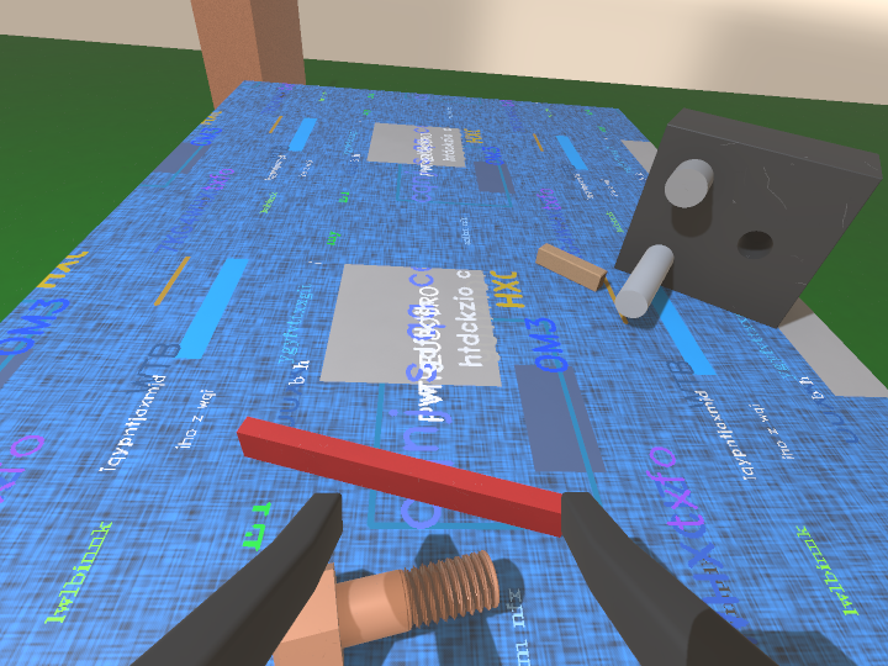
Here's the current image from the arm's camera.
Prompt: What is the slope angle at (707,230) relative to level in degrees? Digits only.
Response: 90

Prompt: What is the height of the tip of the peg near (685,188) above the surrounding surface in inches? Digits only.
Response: 0.8

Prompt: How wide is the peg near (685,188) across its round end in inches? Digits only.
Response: 0.9

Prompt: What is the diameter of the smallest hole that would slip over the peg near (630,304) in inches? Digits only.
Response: 0.8

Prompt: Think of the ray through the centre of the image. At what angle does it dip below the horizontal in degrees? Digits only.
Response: 41

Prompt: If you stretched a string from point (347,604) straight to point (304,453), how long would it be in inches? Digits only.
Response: 2.8

